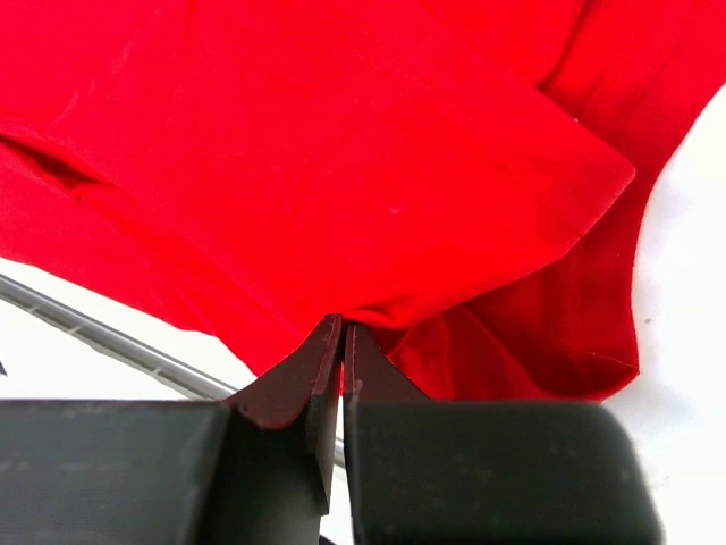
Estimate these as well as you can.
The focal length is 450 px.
Q: If I'm looking through this camera, how far away is the red cloth located at x=340, y=148? Use a full sentence. Don't guess: give "NOT_FOUND" if it isn't shown.
A: The red cloth located at x=340, y=148 has a depth from the camera of 0.165 m.
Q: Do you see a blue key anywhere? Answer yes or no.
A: no
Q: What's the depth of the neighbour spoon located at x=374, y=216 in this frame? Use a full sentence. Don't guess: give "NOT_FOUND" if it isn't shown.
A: NOT_FOUND
